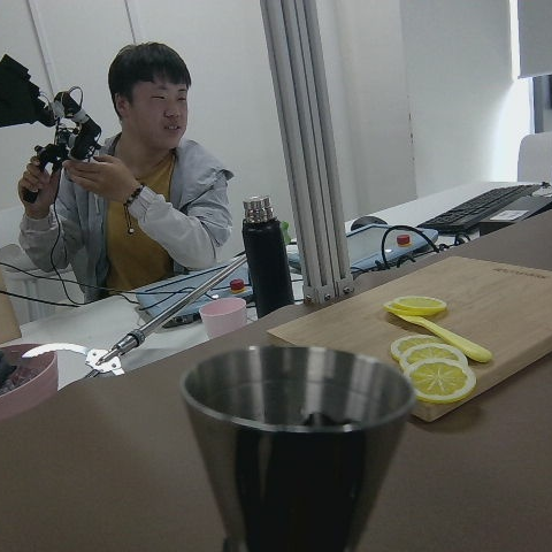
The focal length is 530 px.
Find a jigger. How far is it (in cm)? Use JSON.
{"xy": [314, 472], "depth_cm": 14.8}
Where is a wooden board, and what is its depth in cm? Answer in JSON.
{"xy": [519, 311], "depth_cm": 56.1}
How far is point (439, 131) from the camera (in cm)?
259.0
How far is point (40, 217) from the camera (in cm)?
123.7
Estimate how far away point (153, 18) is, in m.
2.485
